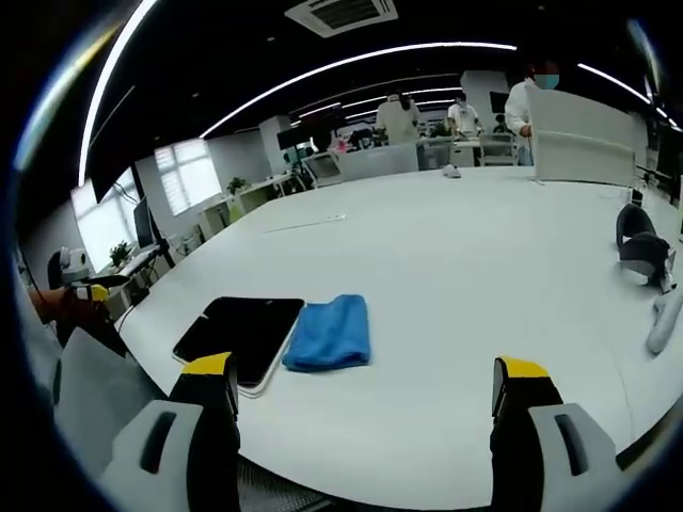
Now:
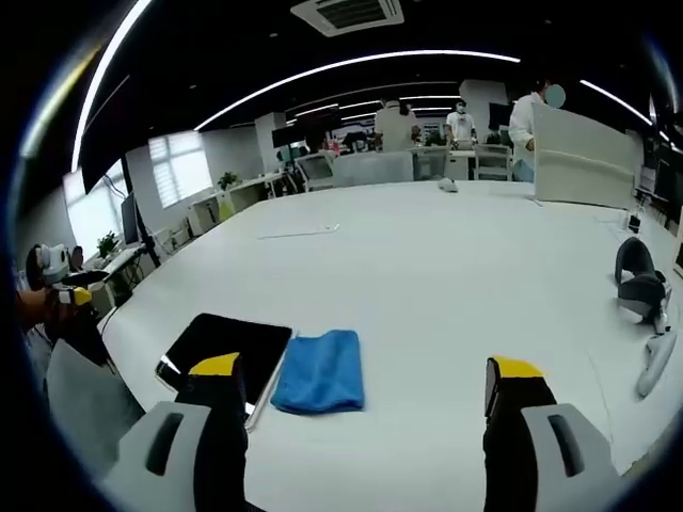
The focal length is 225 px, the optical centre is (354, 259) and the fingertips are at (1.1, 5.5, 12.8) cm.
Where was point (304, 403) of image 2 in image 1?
[313, 357]
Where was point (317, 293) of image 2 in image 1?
[327, 270]
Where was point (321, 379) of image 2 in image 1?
[329, 337]
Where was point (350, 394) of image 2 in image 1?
[357, 347]
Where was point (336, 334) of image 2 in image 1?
[344, 298]
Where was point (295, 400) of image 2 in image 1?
[304, 355]
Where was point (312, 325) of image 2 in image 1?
[321, 296]
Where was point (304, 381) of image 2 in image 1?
[313, 340]
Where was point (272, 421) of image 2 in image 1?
[282, 382]
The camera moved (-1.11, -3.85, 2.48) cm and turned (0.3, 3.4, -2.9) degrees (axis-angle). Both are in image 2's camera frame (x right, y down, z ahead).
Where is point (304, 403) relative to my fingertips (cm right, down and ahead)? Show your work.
Match in image 1: (313, 357)
Lens distortion: too large to triangulate
Depth ~ 18.3 cm
Right of the camera ~ -4.9 cm
Down from the camera ~ 14.2 cm
From the fingertips = (right, down, depth) - fingertips = (-4.9, 14.2, 18.3) - (1.1, 5.5, 12.8) = (-6.0, 8.7, 5.5) cm
If I closed now, would that point be between the fingertips? no
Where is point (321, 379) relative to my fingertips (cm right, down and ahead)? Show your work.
Match in image 1: (329, 337)
Lens distortion: too large to triangulate
Depth ~ 20.7 cm
Right of the camera ~ -3.5 cm
Down from the camera ~ 12.5 cm
From the fingertips = (right, down, depth) - fingertips = (-3.5, 12.5, 20.7) - (1.1, 5.5, 12.8) = (-4.6, 7.0, 7.9) cm
If I closed now, would that point be between the fingertips? no
